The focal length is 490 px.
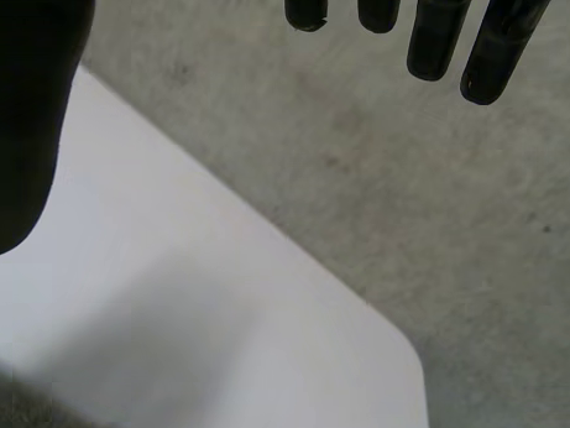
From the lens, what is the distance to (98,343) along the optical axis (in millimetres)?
307

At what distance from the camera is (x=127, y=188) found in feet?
1.49

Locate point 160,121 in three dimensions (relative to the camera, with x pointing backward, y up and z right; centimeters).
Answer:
(-58.6, 11.2, -15.1)

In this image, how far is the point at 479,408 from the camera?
0.64 m

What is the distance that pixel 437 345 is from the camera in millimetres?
621

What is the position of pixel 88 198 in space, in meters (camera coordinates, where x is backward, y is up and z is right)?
(-0.406, 0.013, -0.164)

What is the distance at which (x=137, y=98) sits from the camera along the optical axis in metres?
0.58

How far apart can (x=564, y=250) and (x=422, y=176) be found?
181 millimetres

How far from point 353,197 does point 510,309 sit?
0.23m

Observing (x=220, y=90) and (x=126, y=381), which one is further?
(x=220, y=90)

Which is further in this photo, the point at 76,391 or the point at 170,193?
the point at 170,193

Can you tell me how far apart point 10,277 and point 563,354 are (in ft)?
1.97

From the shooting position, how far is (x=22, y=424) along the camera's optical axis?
243 mm

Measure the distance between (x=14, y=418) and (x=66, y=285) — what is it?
99mm

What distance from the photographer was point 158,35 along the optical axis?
21.74 inches

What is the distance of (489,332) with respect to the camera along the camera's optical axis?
1.971ft

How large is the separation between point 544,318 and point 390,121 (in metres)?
0.30

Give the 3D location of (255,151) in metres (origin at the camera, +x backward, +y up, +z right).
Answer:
(-0.579, 0.075, -0.035)

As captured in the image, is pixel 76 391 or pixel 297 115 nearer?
pixel 76 391

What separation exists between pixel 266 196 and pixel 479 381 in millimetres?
361

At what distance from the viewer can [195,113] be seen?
575 millimetres
